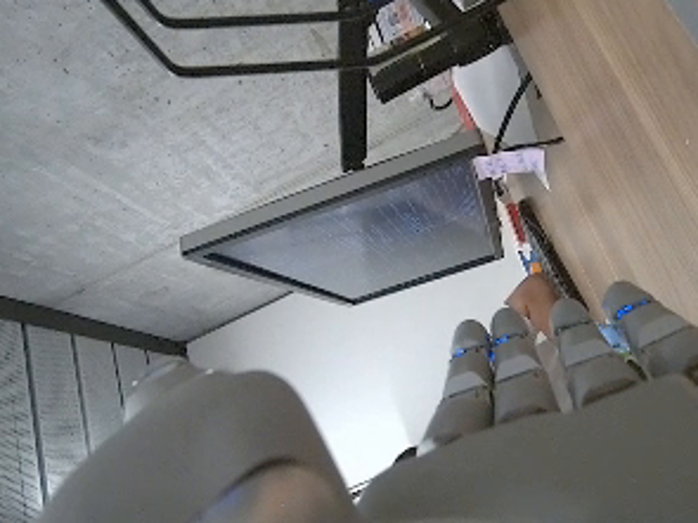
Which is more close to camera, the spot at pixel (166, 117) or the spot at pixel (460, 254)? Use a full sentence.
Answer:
Of the spot at pixel (166, 117) and the spot at pixel (460, 254), the camera is closer to the spot at pixel (460, 254).
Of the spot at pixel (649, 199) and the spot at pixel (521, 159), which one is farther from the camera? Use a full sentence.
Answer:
Ranking the spot at pixel (521, 159) and the spot at pixel (649, 199) by depth, the farther comes out as the spot at pixel (521, 159).
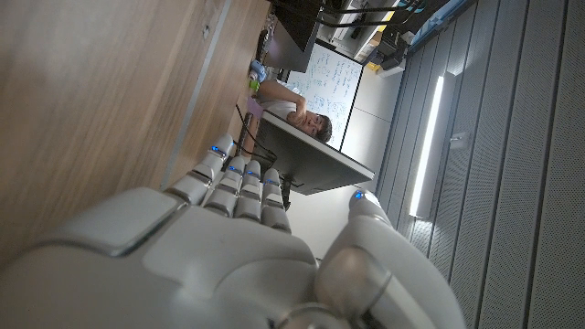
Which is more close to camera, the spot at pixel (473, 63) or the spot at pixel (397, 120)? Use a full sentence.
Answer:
Of the spot at pixel (473, 63) and the spot at pixel (397, 120), the camera is closer to the spot at pixel (473, 63).
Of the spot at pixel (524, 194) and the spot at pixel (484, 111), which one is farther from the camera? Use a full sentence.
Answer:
Ranking the spot at pixel (484, 111) and the spot at pixel (524, 194) by depth, the farther comes out as the spot at pixel (484, 111).
